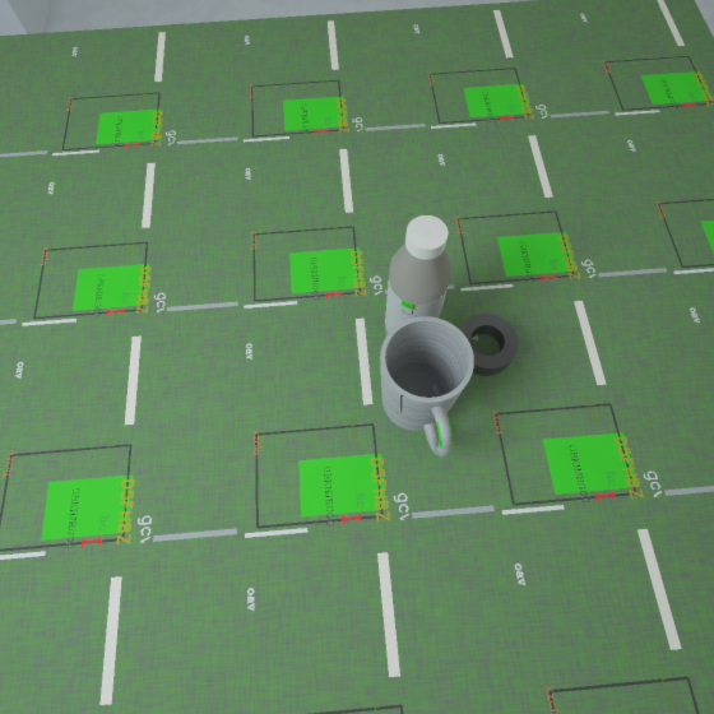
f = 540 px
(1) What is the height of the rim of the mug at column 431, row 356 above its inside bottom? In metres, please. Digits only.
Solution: 0.094
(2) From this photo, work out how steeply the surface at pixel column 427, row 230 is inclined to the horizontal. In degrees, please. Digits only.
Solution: 0
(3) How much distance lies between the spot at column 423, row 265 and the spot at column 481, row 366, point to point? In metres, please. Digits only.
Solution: 0.138
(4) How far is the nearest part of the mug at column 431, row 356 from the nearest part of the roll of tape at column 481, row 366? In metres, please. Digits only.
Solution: 0.024
